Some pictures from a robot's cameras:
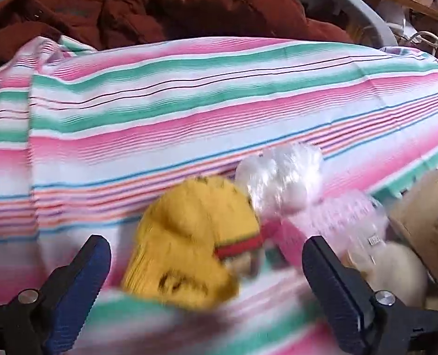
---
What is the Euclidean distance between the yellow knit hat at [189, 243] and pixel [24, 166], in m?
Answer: approx. 0.131 m
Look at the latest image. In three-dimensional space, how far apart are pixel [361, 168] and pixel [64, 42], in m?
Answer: approx. 0.334 m
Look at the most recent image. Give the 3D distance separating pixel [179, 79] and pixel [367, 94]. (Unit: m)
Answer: approx. 0.210 m
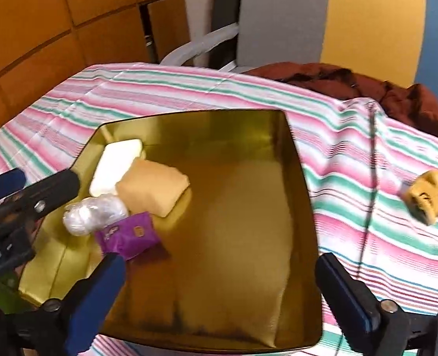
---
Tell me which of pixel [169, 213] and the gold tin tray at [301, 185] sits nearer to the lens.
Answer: the gold tin tray at [301, 185]
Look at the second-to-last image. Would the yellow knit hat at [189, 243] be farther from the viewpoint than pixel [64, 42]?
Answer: no
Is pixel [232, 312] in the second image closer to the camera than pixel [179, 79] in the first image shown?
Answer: yes
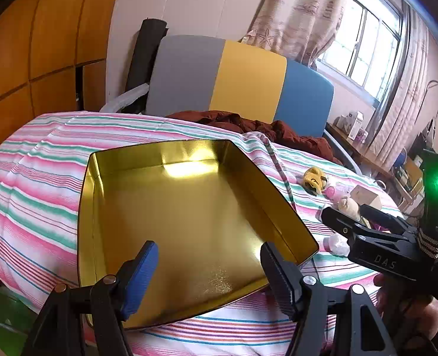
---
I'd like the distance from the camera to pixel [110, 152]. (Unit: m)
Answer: approx. 0.274 m
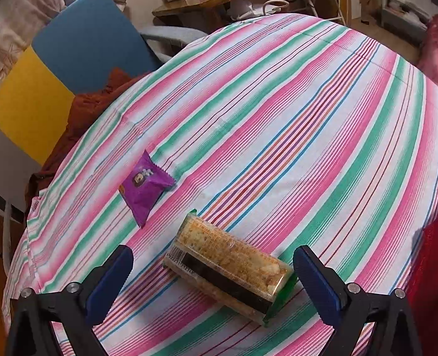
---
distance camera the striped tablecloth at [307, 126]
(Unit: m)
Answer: approx. 0.180 m
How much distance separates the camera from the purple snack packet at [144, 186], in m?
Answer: approx. 0.179 m
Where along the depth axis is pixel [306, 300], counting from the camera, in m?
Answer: approx. 0.115 m
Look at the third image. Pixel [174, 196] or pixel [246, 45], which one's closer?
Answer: pixel [174, 196]
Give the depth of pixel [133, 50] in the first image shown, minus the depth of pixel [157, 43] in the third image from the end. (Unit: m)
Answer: -0.892 m
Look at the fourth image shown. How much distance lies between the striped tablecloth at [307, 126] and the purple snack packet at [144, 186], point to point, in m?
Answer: approx. 0.175 m
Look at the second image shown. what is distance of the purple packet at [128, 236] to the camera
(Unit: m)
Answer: approx. 0.217 m
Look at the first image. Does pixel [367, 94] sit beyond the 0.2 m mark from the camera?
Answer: yes
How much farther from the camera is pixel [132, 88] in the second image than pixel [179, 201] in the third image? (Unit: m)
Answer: 0.241 m
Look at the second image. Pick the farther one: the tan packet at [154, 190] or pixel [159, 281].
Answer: the tan packet at [154, 190]
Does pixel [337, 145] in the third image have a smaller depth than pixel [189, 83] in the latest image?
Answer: no
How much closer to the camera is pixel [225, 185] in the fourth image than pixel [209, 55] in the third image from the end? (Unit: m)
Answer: 0.971 m
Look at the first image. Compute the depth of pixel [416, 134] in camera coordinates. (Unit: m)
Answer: approx. 0.279 m
